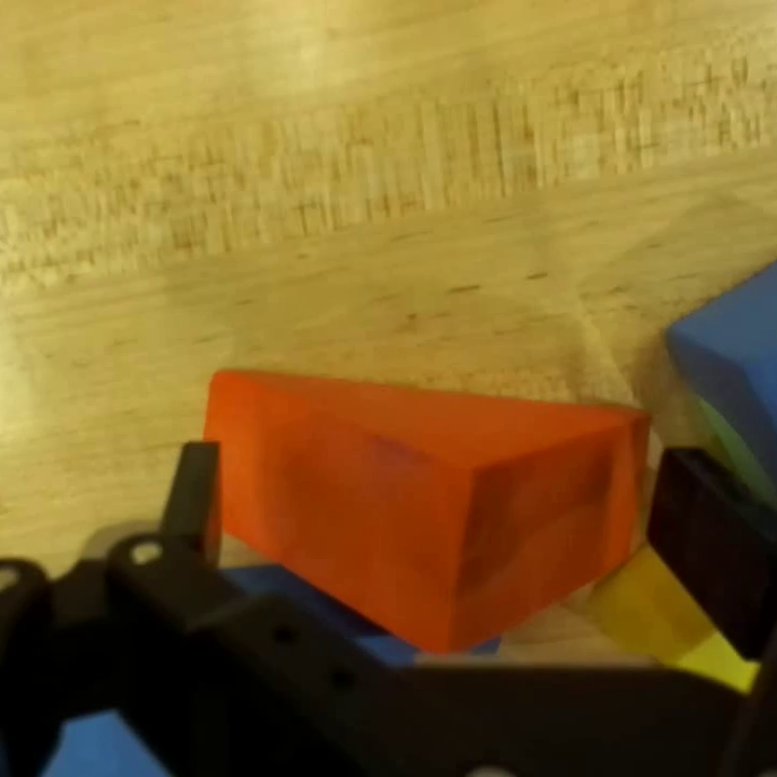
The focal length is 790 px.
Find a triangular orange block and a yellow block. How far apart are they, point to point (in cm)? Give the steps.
Triangular orange block: pixel (348, 496), depth: about 16.1 cm
Yellow block: pixel (654, 609), depth: about 17.2 cm
Gap across the image: about 7.2 cm
Depth gap = 17.2 - 16.1 = 1.1 cm
Straight-line distance = sqrt(gap across the image^2 + depth gap^2) = sqrt(7.2^2 + 1.1^2) = 7.3 cm
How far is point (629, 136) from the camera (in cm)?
17.2
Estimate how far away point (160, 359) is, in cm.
19.0
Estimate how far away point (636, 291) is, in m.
0.181
